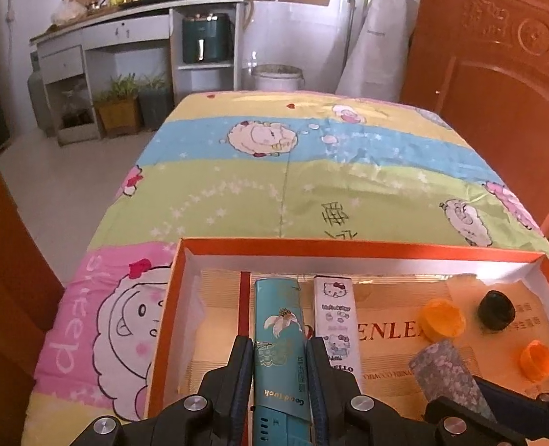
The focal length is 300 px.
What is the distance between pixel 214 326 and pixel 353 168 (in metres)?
0.23

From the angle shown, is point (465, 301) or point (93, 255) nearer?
point (465, 301)

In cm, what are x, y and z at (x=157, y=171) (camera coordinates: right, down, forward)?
(-12.5, -5.8, 30.6)

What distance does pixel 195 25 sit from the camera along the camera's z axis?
131.9 cm

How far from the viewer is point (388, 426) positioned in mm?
61

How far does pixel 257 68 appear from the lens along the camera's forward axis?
166.3cm

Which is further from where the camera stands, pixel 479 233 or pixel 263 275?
pixel 479 233

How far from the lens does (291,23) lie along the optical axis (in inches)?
64.87

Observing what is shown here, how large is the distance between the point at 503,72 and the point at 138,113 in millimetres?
1677

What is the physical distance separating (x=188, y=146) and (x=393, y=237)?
0.832ft

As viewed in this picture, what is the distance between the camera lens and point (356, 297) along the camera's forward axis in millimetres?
188

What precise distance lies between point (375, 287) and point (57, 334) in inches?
8.76

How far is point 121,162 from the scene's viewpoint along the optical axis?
1.38 m

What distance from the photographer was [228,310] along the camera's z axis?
0.579 feet

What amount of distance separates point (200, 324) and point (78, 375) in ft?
0.28

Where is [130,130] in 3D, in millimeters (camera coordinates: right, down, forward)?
(-826, -560, 1559)

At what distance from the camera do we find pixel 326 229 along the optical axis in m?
0.24

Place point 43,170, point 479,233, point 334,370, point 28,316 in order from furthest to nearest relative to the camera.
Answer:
point 43,170, point 479,233, point 28,316, point 334,370

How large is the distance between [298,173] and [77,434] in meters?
0.29

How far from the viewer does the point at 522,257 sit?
7.61 inches

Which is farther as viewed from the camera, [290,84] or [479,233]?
[290,84]

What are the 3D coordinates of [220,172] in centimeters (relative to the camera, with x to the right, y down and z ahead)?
(-5.4, -5.2, 30.2)

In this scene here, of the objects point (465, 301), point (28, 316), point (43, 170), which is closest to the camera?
point (28, 316)
